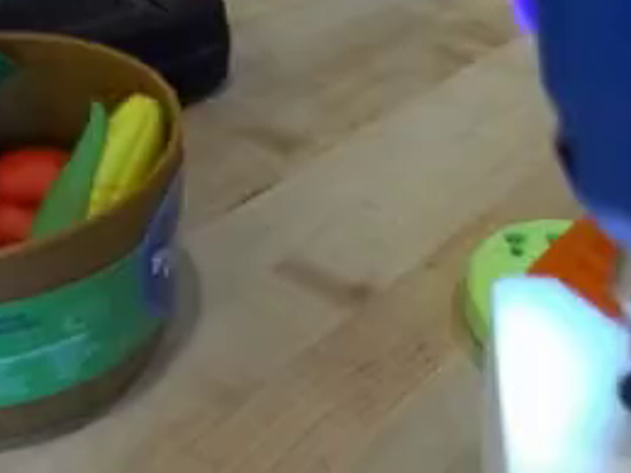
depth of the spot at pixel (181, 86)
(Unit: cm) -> I'd say 49.7 cm.
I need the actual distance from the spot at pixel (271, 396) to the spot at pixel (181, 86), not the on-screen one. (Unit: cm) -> It comes to 20.8 cm.
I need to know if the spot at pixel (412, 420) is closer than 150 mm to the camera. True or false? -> False.
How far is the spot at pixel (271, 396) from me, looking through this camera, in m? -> It's about 0.357 m away.
